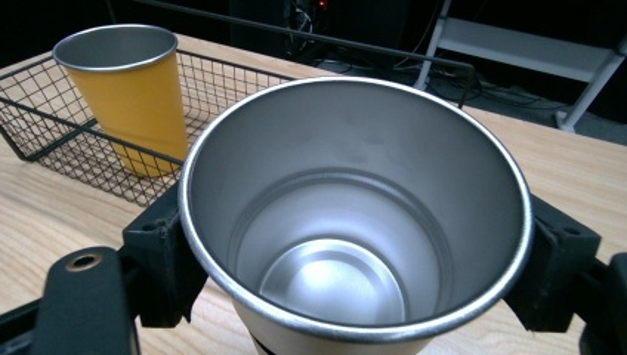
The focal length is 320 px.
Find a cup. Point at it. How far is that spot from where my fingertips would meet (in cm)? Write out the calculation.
Where the fingertips would meet: at (338, 202), depth ≈ 11.2 cm
Cup: at (355, 215), depth ≈ 12.4 cm
Ahead = object depth − fingertip depth = 12.4 − 11.2 = 1.2 cm
Right of the fingertips ≈ 0.8 cm
Down from the fingertips ≈ 0.6 cm
Distance = √(ahead² + right² + down²) = √(1.2² + 0.8² + 0.6²) = 1.6 cm
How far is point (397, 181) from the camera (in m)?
0.109
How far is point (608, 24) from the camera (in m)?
1.538
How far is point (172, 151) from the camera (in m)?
0.286
